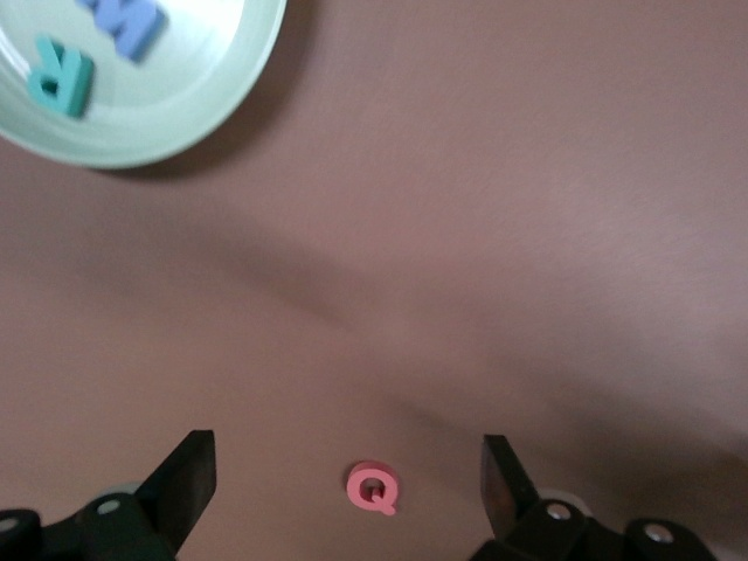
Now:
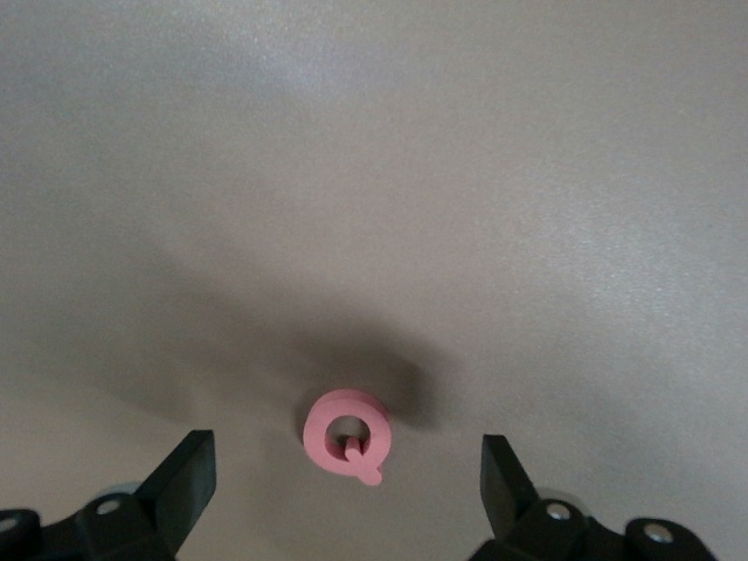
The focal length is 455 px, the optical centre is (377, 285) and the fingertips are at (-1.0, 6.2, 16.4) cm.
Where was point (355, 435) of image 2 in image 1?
[378, 486]
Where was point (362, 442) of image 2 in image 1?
[382, 490]
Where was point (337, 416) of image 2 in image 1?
[364, 478]
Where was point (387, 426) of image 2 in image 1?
[395, 481]
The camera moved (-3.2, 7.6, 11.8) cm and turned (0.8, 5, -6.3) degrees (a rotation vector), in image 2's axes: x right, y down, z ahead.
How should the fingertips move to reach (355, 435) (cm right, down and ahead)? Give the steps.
Match in image 1: (378, 486)
Lens distortion: small
With the camera's turn undone = (378, 486) rotated by (-0.8, -5, 6.3) degrees = (315, 492)
Parallax in y = 492 − 435 = 57 px
Pixels from centre = 492 − 285 = 207 px
Depth = (focal length × move down − pixels from centre × move ahead) ÷ parallax = (455 × 7.6 − 207 × 11.8) ÷ 57 = (3458 − 2442.6) ÷ 57 = 1015.4 ÷ 57 = 17.8 cm
Right of the camera = (x − centre x) × depth ÷ focal length = (355 − 377) × 17.8 ÷ 455 = -0.9 cm
Down from the camera = (y − centre y) × depth ÷ focal length = (435 − 285) × 17.8 ÷ 455 = 5.9 cm
Offset = (right, down, depth) − fingertips = (-0.9, 5.9, 17.8) − (-1.0, 6.2, 16.4) = (0.1, -0.3, 1.4) cm
Between the fingers? maybe
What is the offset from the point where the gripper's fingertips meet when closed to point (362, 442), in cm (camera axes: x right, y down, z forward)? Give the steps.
Match in image 1: (382, 490)
Lens distortion: small
With the camera's turn undone = (382, 490) rotated by (-0.8, -5, 6.3) degrees = (319, 496)
Parallax in y = 496 − 442 = 54 px
Pixels from centre = 496 − 285 = 211 px
Depth = (focal length × move down − pixels from centre × move ahead) ÷ parallax = (455 × 7.6 − 211 × 11.8) ÷ 54 = (3458 − 2489.8) ÷ 54 = 968.2 ÷ 54 = 17.9 cm
Right of the camera = (x − centre x) × depth ÷ focal length = (362 − 377) × 17.9 ÷ 455 = -0.6 cm
Down from the camera = (y − centre y) × depth ÷ focal length = (442 − 285) × 17.9 ÷ 455 = 6.2 cm
Offset = (right, down, depth) − fingertips = (-0.6, 6.2, 17.9) − (-1.0, 6.2, 16.4) = (0.4, 0.0, 1.5) cm
Between the fingers? no
